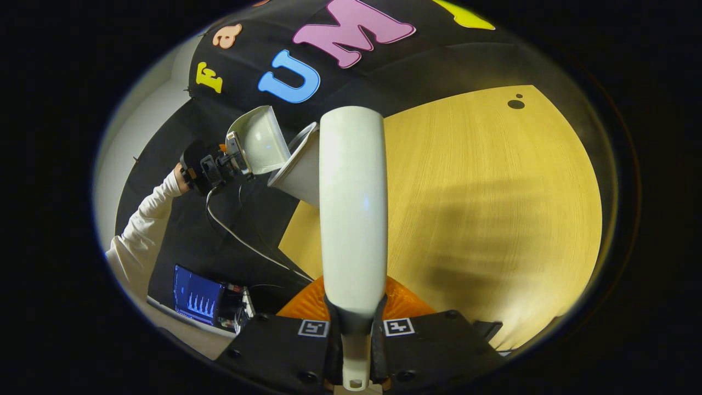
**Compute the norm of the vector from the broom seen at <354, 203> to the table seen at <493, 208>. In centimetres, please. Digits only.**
29.8

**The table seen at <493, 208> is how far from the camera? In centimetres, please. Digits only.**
24.0

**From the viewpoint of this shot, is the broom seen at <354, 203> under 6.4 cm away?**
No.

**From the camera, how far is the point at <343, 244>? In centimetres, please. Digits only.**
8.5

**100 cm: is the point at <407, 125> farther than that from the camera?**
No.

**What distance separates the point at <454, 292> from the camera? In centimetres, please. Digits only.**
22.0

